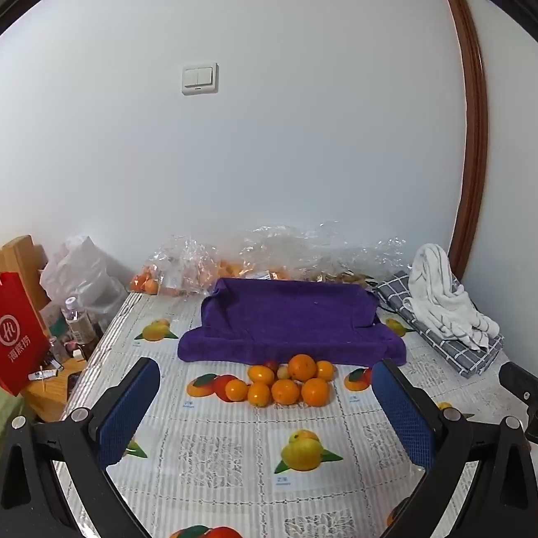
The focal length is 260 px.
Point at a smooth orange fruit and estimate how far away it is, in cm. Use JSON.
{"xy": [301, 366], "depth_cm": 35.2}
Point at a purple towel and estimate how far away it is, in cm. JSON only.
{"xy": [253, 322], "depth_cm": 49.3}
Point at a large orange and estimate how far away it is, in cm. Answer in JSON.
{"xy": [285, 391], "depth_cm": 33.1}
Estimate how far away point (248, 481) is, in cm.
23.3
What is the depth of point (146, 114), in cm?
48.1
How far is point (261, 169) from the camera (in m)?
0.572
